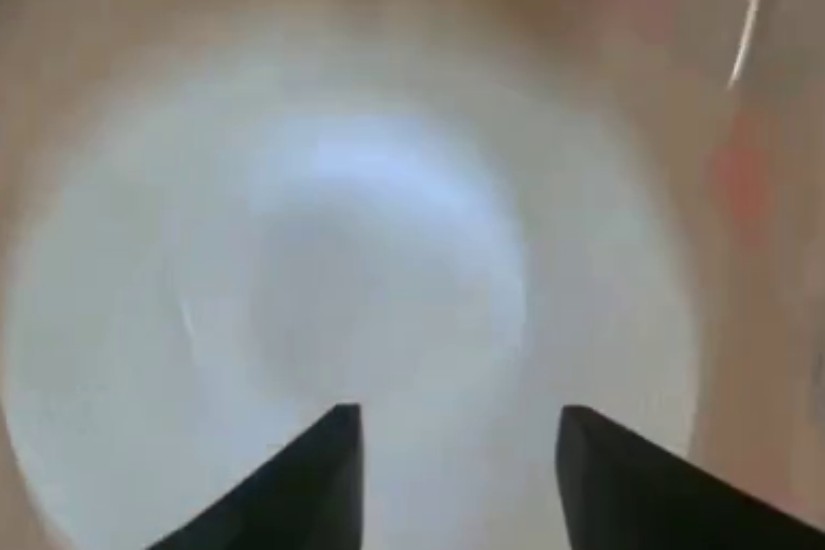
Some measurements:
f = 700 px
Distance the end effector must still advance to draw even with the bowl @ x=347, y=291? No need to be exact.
0.28 m
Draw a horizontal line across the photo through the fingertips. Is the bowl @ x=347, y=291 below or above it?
above
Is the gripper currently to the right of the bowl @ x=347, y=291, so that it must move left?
yes
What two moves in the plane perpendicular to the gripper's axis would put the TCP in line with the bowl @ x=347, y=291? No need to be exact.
left by 0.03 m, then down by 0.06 m
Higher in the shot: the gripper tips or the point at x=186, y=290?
the point at x=186, y=290
